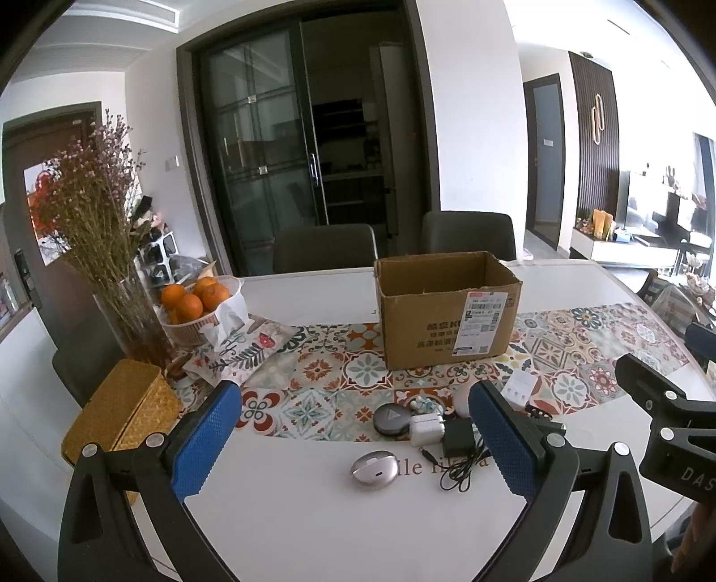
What's the distance from my viewpoint to the point at (480,141)? Use a full sentence.
The point at (480,141) lies at roughly 1.29 metres from the camera.

What's the distance from my viewpoint to the point at (503,210)? Use a full sentence.
The point at (503,210) lies at roughly 1.51 metres from the camera.

I want the one farther from the camera, the point at (364,358) or the point at (253,158). Use a full sentence.
Of the two, the point at (364,358) and the point at (253,158), the farther is the point at (253,158).

